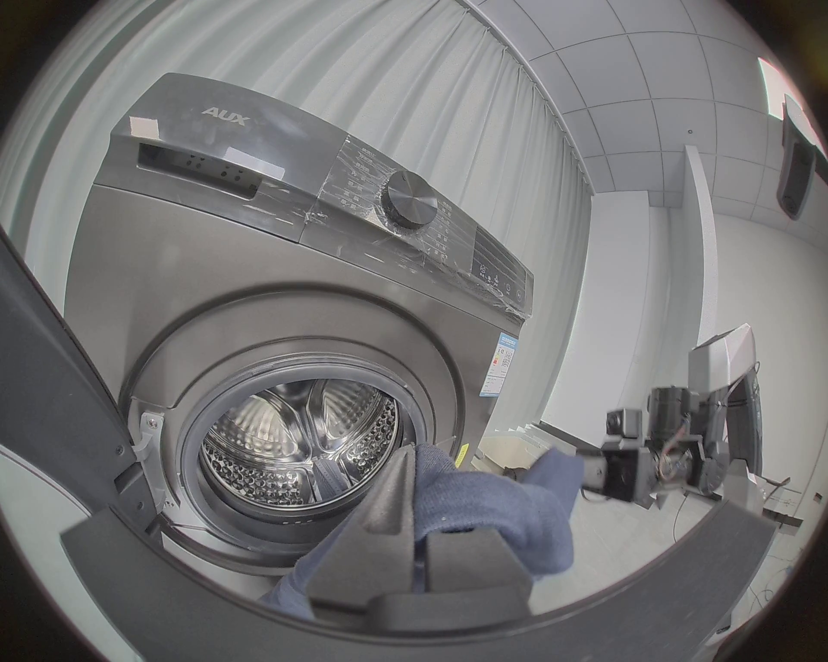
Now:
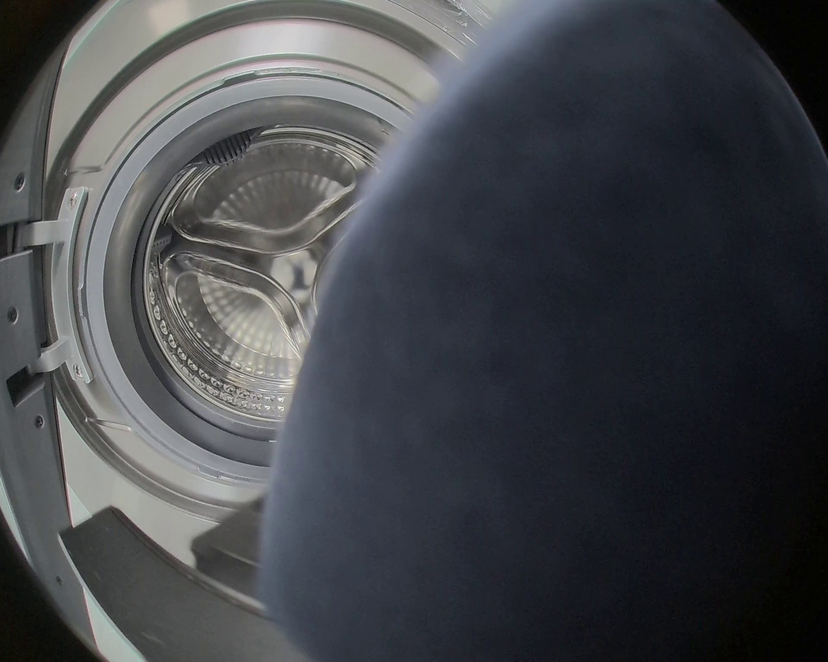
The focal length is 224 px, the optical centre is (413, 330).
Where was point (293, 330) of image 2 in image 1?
[289, 423]
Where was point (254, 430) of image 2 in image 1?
[276, 518]
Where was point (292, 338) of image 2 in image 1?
[287, 428]
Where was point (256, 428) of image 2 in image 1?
[277, 516]
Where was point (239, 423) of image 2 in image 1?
[266, 514]
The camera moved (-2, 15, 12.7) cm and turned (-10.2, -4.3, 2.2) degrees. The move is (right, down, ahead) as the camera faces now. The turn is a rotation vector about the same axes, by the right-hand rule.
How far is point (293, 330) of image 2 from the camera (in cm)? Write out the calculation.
In image 1: (289, 423)
Lens distortion: too large to triangulate
Estimated depth ≈ 39.5 cm
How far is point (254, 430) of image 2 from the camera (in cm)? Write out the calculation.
In image 1: (276, 518)
Lens distortion: too large to triangulate
Estimated depth ≈ 19.0 cm
